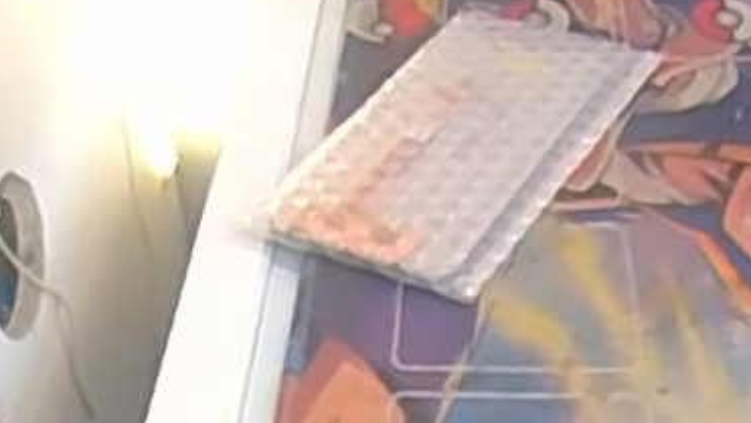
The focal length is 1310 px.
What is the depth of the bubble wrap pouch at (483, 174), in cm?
49.8
